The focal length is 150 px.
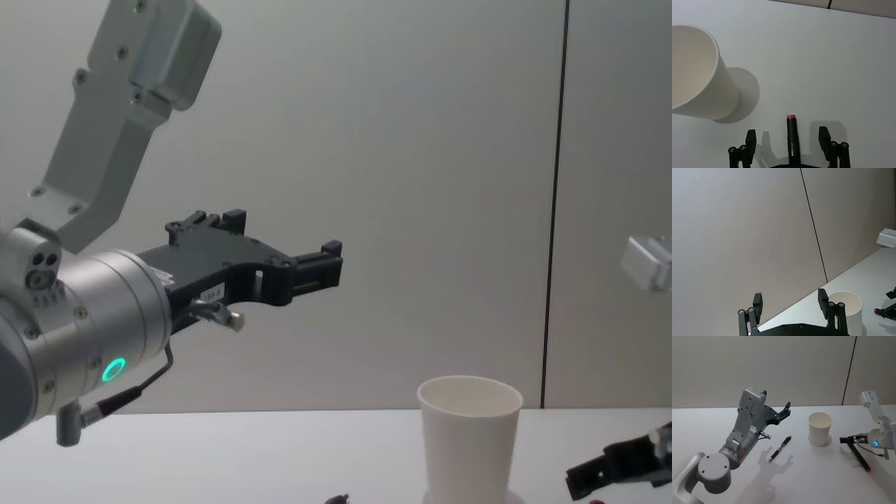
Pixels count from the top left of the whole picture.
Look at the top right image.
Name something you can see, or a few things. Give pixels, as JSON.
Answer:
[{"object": "cup", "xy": [688, 71]}]

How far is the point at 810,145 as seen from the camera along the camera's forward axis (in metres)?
0.226

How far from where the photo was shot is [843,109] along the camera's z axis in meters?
0.246

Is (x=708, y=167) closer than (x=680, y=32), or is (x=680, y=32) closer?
(x=680, y=32)

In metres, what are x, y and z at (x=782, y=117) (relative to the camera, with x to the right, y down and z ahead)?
(-0.002, 0.052, 0.240)

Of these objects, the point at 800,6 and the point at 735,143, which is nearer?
the point at 735,143

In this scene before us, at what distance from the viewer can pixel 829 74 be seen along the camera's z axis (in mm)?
266

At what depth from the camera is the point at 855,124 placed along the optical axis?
0.238 meters

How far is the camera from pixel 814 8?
0.315 m

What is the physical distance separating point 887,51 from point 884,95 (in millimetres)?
87

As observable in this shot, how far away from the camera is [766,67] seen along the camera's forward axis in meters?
0.270

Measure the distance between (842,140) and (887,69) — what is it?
152 millimetres

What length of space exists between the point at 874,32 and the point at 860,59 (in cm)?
7.1

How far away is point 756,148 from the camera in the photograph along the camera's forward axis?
8.78 inches

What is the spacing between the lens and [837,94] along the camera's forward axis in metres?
0.255

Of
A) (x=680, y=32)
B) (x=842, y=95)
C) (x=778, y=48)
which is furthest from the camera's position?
(x=778, y=48)

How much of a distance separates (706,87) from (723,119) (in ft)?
0.405

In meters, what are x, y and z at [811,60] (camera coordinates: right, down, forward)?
(0.049, -0.041, 0.276)
